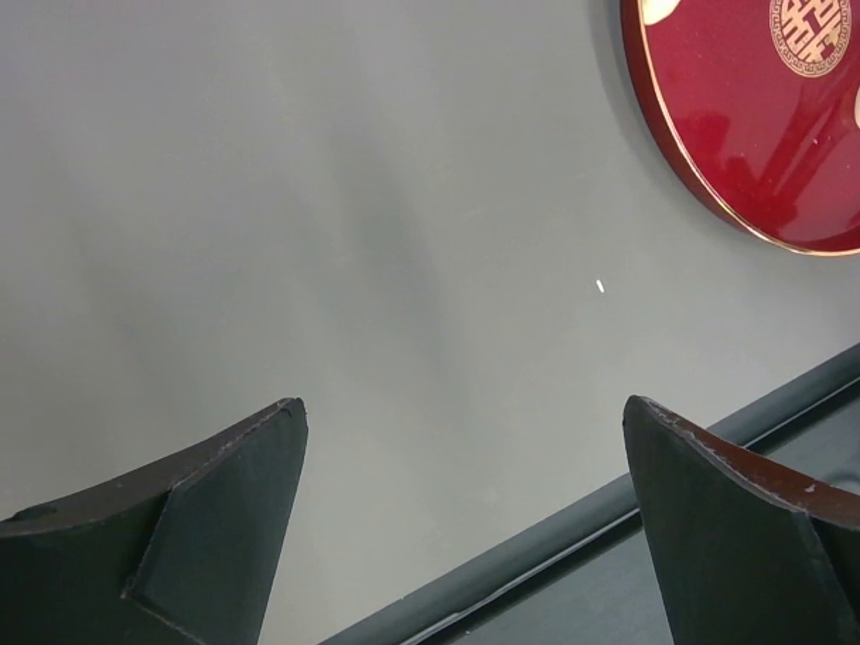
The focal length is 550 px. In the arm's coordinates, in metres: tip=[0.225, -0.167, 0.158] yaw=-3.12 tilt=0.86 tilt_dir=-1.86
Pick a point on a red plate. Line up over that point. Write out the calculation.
Red plate: at (746, 98)
Where the gripper would land: (371, 360)
Offset right in the picture ≈ 0.234 m
Offset up in the picture ≈ 0.158 m
Picture right, in the arm's axes = (cos(yaw), sin(yaw)) = (cos(-3.12), sin(-3.12)) = (-1.000, -0.022)
Picture up, in the arm's axes = (-sin(yaw), cos(yaw)) = (0.022, -1.000)
Move = offset right * picture right + offset up * picture up = 0.234 * (-1.000, -0.022) + 0.158 * (0.022, -1.000) = (-0.231, -0.163) m
Goal = tip + move = (0.225, -0.167) + (-0.231, -0.163) = (-0.006, -0.330) m
Distance to move = sqrt((-0.231)^2 + (-0.163)^2) = 0.283 m
Lined up before moving (within 0.02 m)? 0.283 >= 0.02, so no
